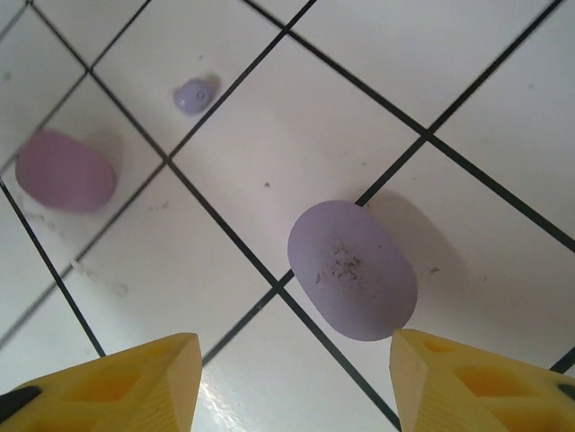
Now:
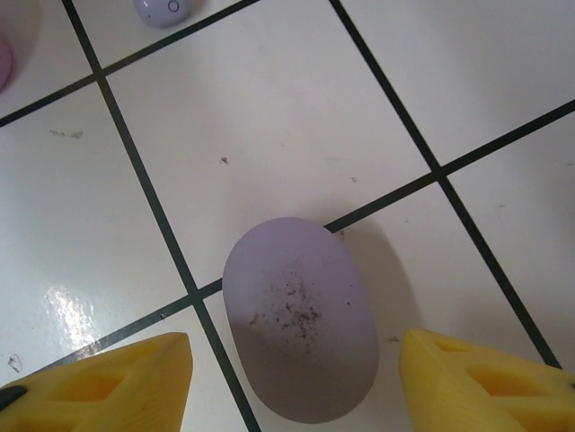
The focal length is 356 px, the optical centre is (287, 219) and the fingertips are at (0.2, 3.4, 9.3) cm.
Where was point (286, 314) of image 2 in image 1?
[338, 267]
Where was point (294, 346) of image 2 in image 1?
[350, 287]
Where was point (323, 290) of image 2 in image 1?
[358, 242]
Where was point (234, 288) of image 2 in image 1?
[298, 263]
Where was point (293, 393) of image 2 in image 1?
[360, 320]
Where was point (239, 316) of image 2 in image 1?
[307, 280]
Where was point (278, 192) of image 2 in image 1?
[311, 192]
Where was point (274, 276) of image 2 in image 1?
[321, 245]
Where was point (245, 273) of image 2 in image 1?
[302, 250]
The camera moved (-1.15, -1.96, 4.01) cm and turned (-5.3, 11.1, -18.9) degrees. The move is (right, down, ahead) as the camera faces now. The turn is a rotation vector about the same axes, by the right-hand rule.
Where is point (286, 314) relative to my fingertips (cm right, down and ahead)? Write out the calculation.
Same point in image 1: (338, 267)
Lens distortion: small
With the camera's turn undone = (338, 267) rotated by (5.3, -11.1, 18.9) degrees = (257, 237)
Disparity in y = 237 - 314 = -77 px
Pixels from centre = 237 - 219 = 18 px
Depth = (focal length * move down - pixels from centre * move ahead) / disparity = (356 * (-1.96) - 18 * 4.01) / (-77) = (-697.76 - 72.18) / (-77) = -769.94 / (-77) = 10.0 cm
Right of the camera = (x - centre x) * depth / focal length = (286 - 287) * 10.0 / 356 = 0.0 cm
Down from the camera = (y - centre y) * depth / focal length = (314 - 219) * 10.0 / 356 = 2.7 cm
From the fingertips = (right, down, depth) - fingertips = (0.0, 2.7, 10.0) - (0.2, 3.4, 9.3) = (-0.2, -0.7, 0.7) cm
Between the fingers? maybe
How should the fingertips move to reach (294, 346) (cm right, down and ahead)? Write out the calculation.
Same point in image 1: (350, 287)
Lens distortion: small
With the camera's turn undone = (350, 287) rotated by (5.3, -11.1, 18.9) degrees = (262, 258)
Disparity in y = 258 - 346 = -88 px
Pixels from centre = 258 - 219 = 39 px
Depth = (focal length * move down - pixels from centre * move ahead) / disparity = (356 * (-1.96) - 39 * 4.01) / (-88) = (-697.76 - 156.39) / (-88) = -854.15 / (-88) = 9.7 cm
Right of the camera = (x - centre x) * depth / focal length = (294 - 287) * 9.7 / 356 = 0.2 cm
Down from the camera = (y - centre y) * depth / focal length = (346 - 219) * 9.7 / 356 = 3.5 cm
From the fingertips = (right, down, depth) - fingertips = (0.2, 3.5, 9.7) - (0.2, 3.4, 9.3) = (0.0, 0.1, 0.4) cm
Between the fingers? yes
